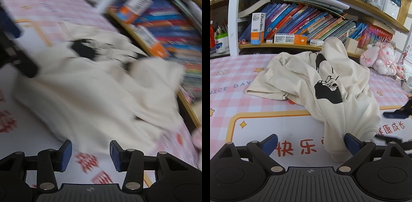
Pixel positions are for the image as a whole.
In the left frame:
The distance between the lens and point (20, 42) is 0.202 meters.
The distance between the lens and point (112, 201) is 0.046 meters.
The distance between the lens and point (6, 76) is 0.160 meters.
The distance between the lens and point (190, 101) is 0.465 meters.
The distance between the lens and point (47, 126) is 0.159 meters.
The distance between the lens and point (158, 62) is 0.291 meters.
